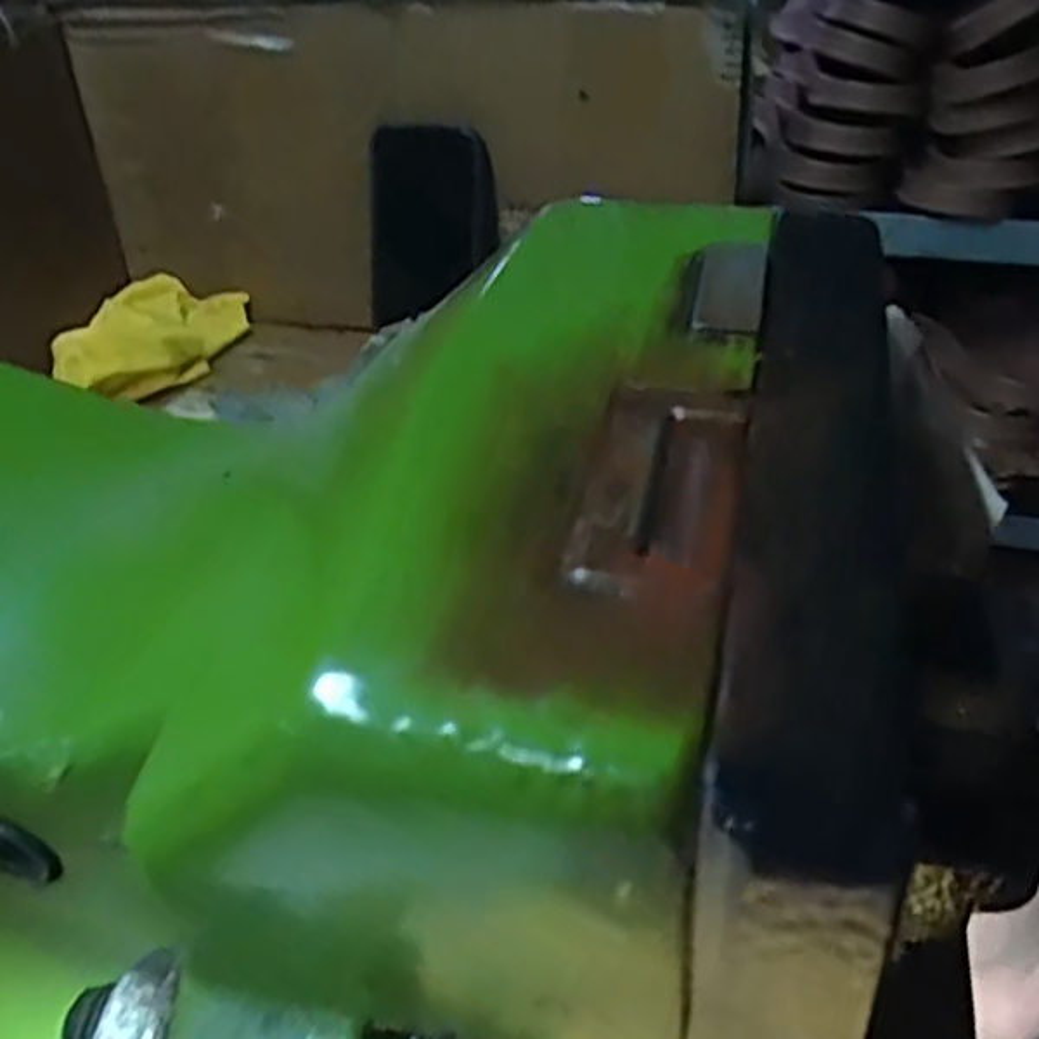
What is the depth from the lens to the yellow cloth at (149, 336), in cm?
80.7
